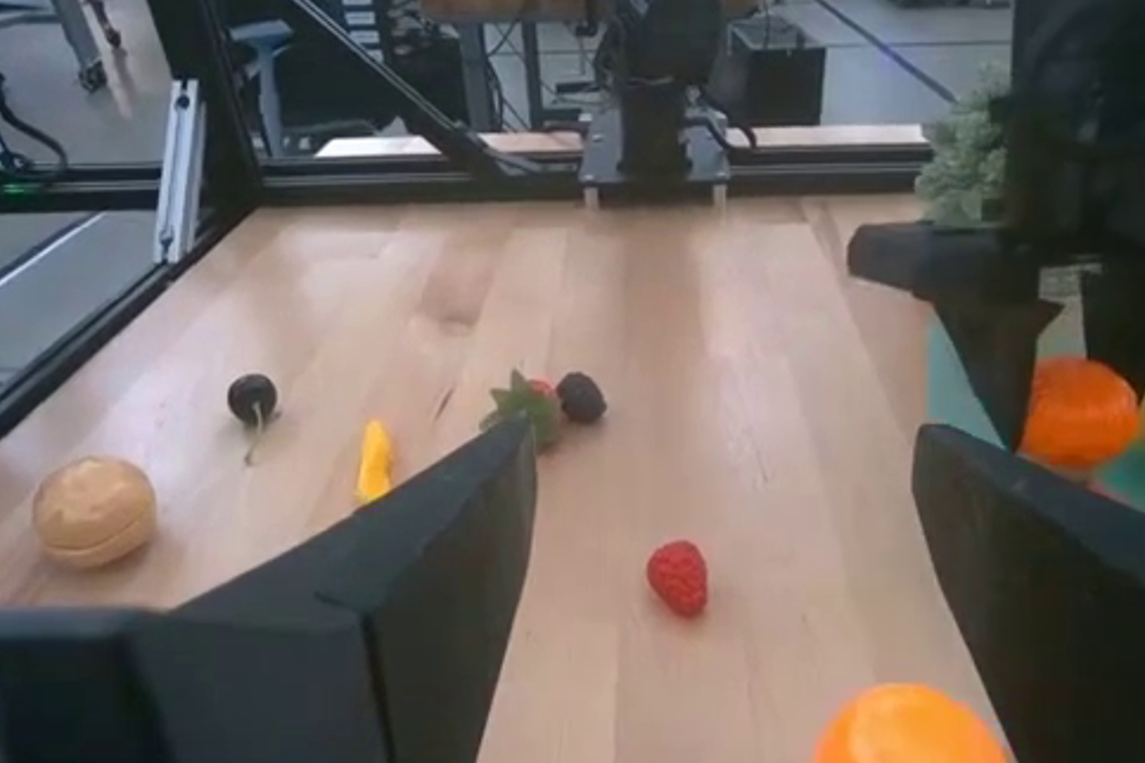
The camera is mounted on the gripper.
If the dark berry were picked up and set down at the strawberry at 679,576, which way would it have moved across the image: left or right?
Right.
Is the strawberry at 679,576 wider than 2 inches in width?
No.
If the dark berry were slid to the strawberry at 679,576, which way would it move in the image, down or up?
Down.
